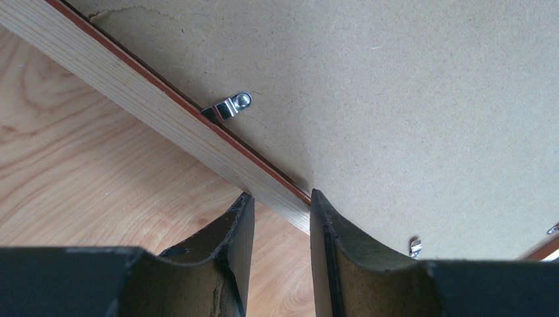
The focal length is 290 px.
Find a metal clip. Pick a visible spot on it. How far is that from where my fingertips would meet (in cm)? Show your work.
Where the fingertips would meet: at (281, 194), depth ≈ 14.9 cm
Metal clip: at (237, 102), depth ≈ 12.7 cm
Ahead = object depth - fingertip depth = 12.7 - 14.9 = -2.2 cm
Right of the fingertips ≈ -2.0 cm
Down from the fingertips ≈ -4.4 cm
Distance = √(ahead² + right² + down²) = √((-2.2)² + (-2.0)² + (-4.4)²) = 5.3 cm
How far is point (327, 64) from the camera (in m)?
0.126
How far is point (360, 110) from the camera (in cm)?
14.1
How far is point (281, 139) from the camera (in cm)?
14.1
